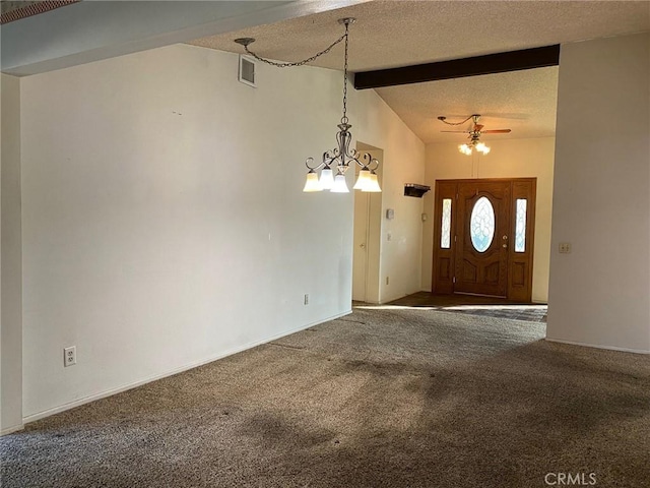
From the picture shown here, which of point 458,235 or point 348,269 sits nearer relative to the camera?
point 348,269

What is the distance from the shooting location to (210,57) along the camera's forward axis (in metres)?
4.21

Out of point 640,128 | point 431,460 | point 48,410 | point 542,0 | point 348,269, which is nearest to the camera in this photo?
point 431,460

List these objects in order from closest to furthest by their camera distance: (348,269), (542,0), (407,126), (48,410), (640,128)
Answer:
(48,410)
(542,0)
(640,128)
(348,269)
(407,126)

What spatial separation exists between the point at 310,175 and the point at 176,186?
3.48ft

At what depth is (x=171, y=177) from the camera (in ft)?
12.8

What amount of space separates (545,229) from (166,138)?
245 inches

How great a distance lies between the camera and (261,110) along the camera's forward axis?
485cm

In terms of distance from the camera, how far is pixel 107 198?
135 inches

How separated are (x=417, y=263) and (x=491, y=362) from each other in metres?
4.44

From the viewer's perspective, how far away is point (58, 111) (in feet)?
10.1

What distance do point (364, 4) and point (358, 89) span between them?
113 inches

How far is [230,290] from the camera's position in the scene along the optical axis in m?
4.57

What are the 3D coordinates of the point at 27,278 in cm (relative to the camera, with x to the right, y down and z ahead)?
(-176, 20, 297)

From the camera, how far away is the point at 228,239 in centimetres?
452

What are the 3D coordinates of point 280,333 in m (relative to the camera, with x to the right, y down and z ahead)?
(-0.46, 0.94, 5.26)

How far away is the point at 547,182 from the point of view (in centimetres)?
785

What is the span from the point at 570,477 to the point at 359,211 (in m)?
5.36

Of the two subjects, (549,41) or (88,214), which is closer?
(88,214)

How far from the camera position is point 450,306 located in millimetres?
7398

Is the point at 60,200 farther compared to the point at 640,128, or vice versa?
the point at 640,128

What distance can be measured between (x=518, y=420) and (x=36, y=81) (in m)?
3.61

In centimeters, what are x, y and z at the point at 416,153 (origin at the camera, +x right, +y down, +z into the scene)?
(155, -153, 847)
